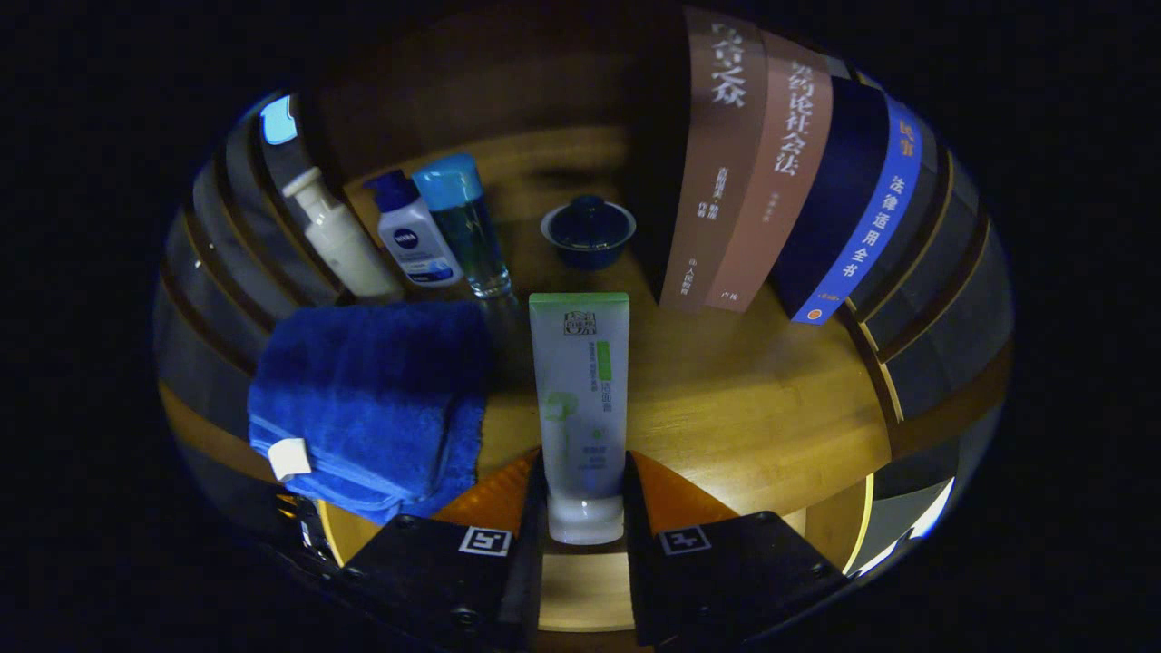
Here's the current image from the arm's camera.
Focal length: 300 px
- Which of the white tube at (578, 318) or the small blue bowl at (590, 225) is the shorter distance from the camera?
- The white tube, I think.
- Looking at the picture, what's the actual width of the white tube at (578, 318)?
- Around 1.3 inches across.
